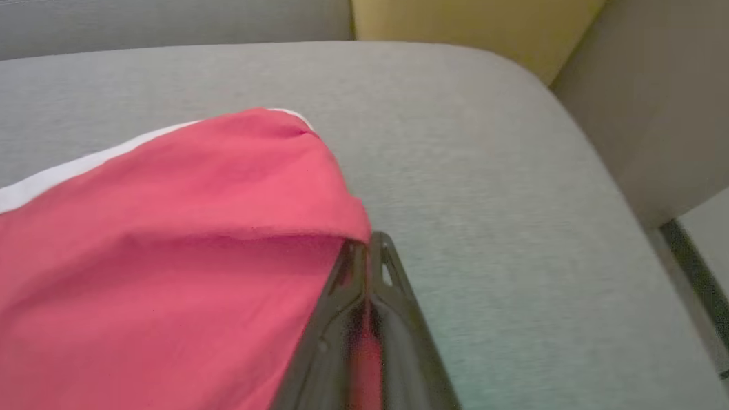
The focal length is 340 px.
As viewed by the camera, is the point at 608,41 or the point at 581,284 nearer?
the point at 581,284

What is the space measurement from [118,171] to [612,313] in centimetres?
27.6

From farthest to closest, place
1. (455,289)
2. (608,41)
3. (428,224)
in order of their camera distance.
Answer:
(608,41) → (428,224) → (455,289)

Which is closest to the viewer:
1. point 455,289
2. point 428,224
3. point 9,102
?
point 455,289

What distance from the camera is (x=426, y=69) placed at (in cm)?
29.3

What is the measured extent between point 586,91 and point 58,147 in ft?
1.979

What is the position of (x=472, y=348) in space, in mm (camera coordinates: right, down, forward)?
(53, 70, 163)

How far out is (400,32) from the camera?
0.426m

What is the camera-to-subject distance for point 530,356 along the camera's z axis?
16.3cm

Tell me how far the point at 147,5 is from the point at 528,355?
0.514 m

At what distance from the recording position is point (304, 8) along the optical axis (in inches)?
17.26

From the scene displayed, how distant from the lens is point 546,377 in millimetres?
159

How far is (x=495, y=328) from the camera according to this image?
0.556 ft

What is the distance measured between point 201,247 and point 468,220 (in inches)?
5.73

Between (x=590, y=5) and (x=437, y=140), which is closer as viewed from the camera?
(x=437, y=140)

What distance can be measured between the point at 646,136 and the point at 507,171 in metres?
0.338

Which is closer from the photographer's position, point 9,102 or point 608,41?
point 9,102

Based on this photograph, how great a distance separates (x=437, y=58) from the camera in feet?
1.012

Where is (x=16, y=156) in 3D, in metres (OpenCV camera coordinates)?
(-0.216, -0.031, 0.202)

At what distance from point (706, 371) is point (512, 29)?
1.294 feet

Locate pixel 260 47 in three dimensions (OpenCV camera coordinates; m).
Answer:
(-0.090, -0.135, 0.294)

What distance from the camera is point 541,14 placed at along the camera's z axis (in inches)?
16.08

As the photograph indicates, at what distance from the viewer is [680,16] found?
364 mm
